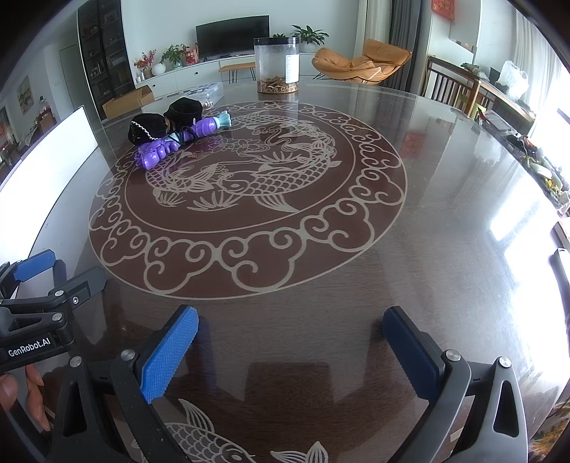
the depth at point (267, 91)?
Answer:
0.335m
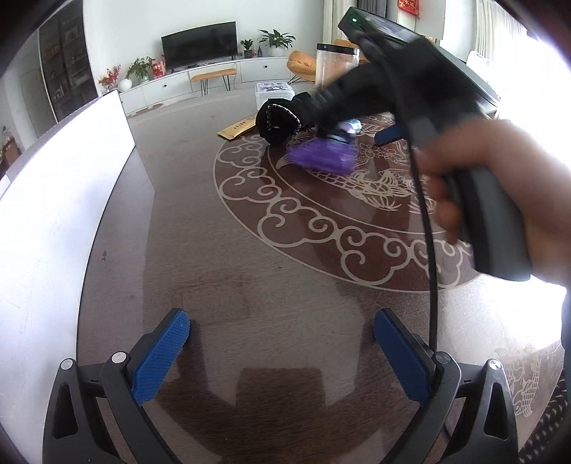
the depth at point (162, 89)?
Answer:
1.776m
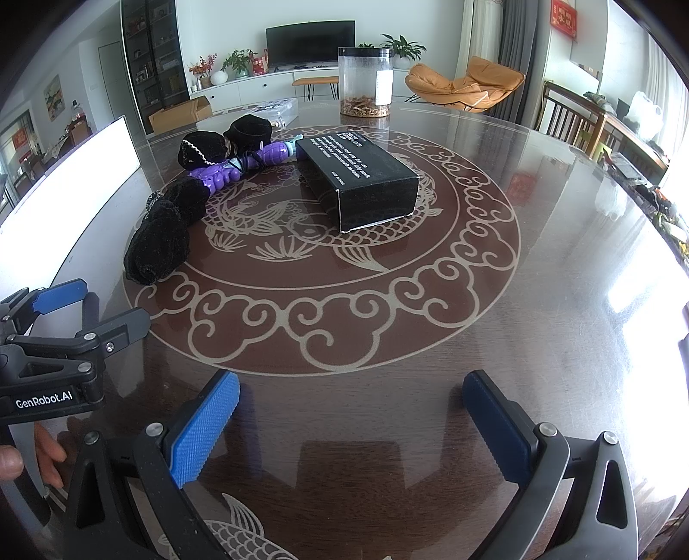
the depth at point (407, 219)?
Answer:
0.179m
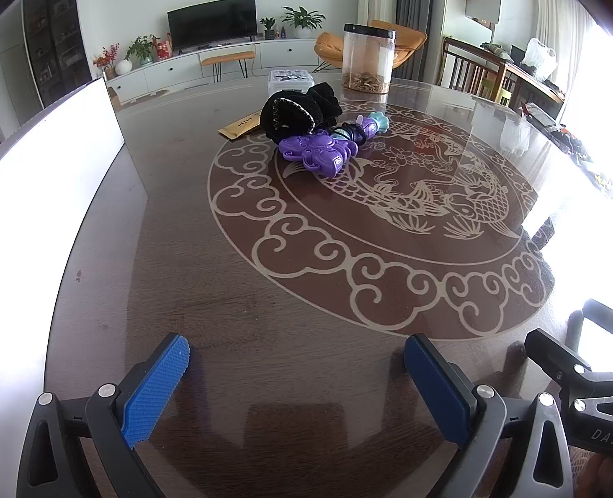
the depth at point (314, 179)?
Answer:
0.189m
